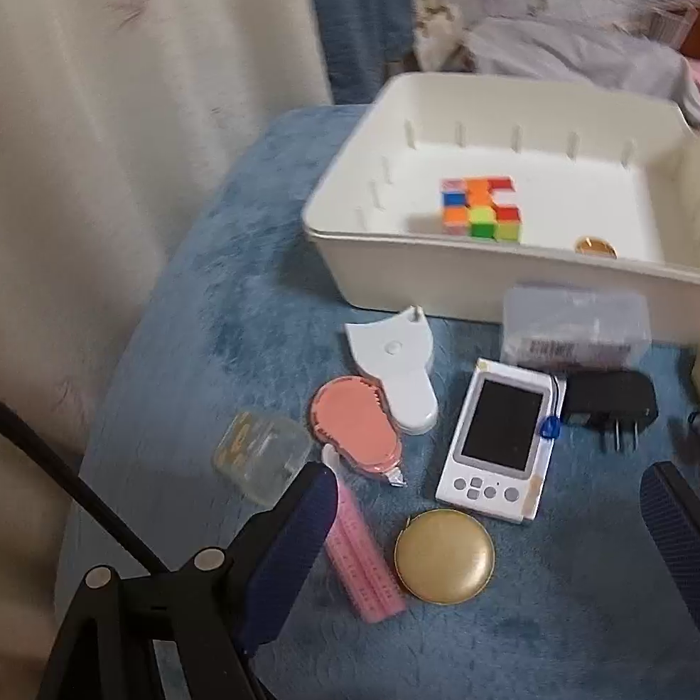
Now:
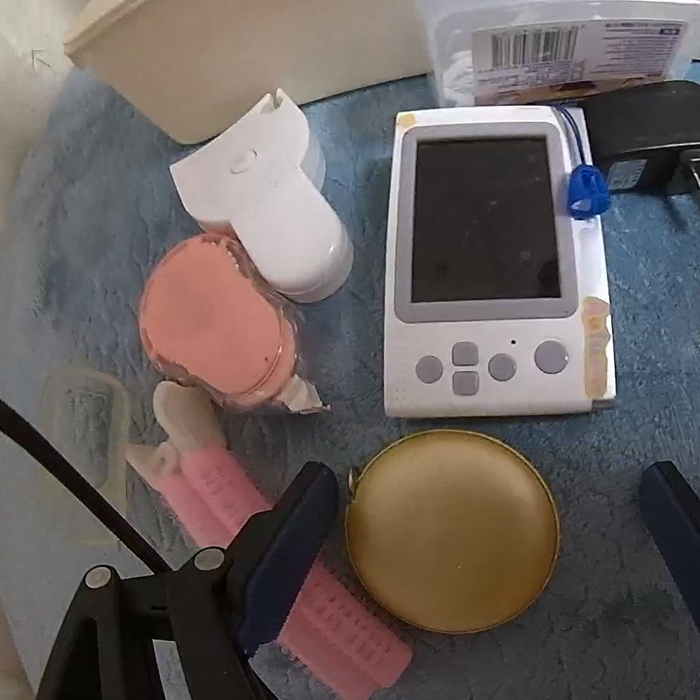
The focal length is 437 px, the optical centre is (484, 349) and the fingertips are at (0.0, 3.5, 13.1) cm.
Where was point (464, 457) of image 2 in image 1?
[461, 526]
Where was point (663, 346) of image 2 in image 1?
[570, 505]
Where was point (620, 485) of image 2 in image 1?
[528, 563]
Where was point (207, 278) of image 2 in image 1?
[360, 403]
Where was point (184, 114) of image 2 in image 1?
[361, 292]
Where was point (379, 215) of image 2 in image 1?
[455, 404]
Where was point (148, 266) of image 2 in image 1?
[314, 372]
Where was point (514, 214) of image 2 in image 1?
[516, 428]
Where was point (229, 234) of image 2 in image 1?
[378, 385]
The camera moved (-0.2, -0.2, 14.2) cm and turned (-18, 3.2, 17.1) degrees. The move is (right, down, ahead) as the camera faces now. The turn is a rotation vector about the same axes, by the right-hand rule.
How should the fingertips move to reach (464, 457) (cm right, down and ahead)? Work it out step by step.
Match in image 1: (461, 526)
Lens distortion: too large to triangulate
Depth ≈ 10.3 cm
Right of the camera = (x − centre x) × depth / focal length = (464 − 484) × 10.3 / 437 = -0.5 cm
Down from the camera = (y − centre y) × depth / focal length = (457 − 349) × 10.3 / 437 = 2.5 cm
From the fingertips = (right, down, depth) − fingertips = (-0.5, 2.5, 10.3) − (0.0, 3.5, 13.1) = (-0.5, -1.0, -2.8) cm
Between the fingers? maybe
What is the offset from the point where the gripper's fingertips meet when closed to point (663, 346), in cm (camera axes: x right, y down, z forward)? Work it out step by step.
Match in image 1: (570, 505)
Lens distortion: small
Without the rotation = (570, 505) rotated by (18, -3.2, -17.1) degrees = (561, 336)
Shift in x = 561 − 663 = -102 px
Pixels from centre = 561 − 484 = 77 px
Depth = (focal length × move right − pixels from centre × move ahead) / shift = (437 × (-0.2) − 77 × 14.2) / (-102) = (-87.4 − 1093.4) / (-102) = -1180.8 / (-102) = 11.6 cm
Right of the camera ≈ 5.0 cm
Down from the camera ≈ -0.1 cm
From the fingertips = (right, down, depth) − fingertips = (5.0, -0.1, 11.6) − (0.0, 3.5, 13.1) = (5.0, -3.6, -1.5) cm
Between the fingers? no
